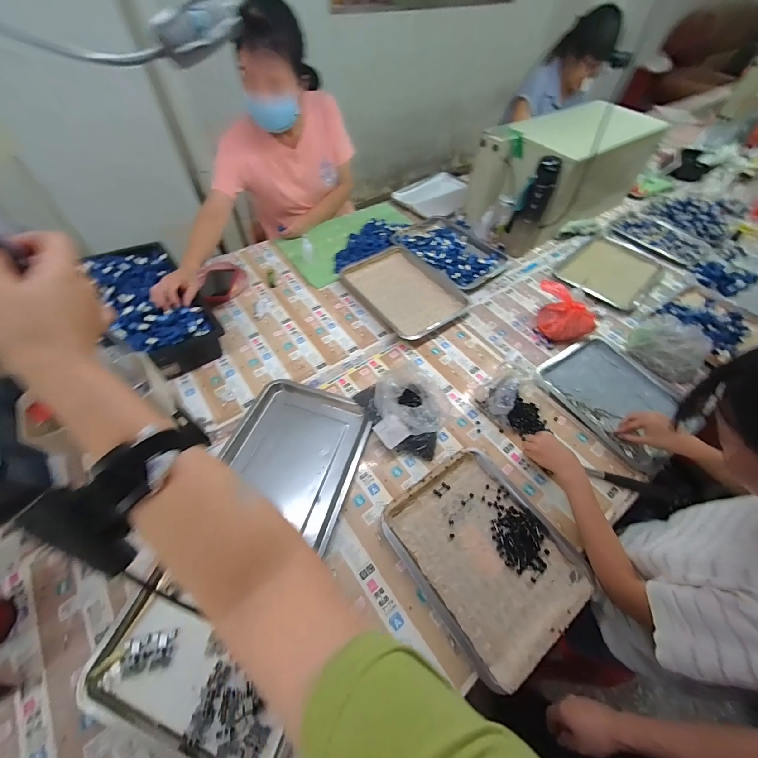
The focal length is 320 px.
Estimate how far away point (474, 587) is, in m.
0.56
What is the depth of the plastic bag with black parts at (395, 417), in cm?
67.4
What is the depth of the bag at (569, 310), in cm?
86.2
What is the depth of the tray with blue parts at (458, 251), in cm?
105.4
